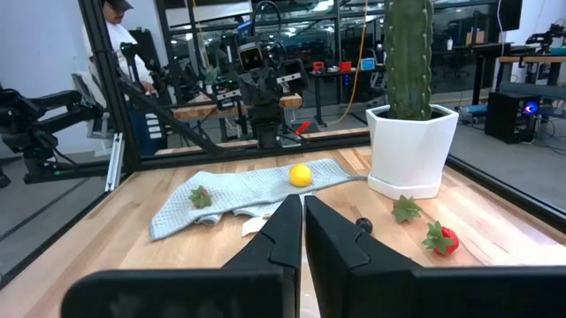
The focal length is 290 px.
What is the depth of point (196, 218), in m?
0.468
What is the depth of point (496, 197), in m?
0.465
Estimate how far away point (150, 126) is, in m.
1.770
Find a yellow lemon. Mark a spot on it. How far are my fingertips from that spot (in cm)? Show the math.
Where the fingertips would meet: at (309, 207), depth ~ 10.9 cm
Yellow lemon: at (302, 173), depth ~ 55.7 cm
Ahead = object depth - fingertip depth = 55.7 - 10.9 = 44.8 cm
Right of the fingertips ~ 2.9 cm
Down from the fingertips ~ 1.1 cm
Distance = sqrt(ahead**2 + right**2 + down**2) = sqrt(44.8**2 + 2.9**2 + 1.1**2) = 44.9 cm
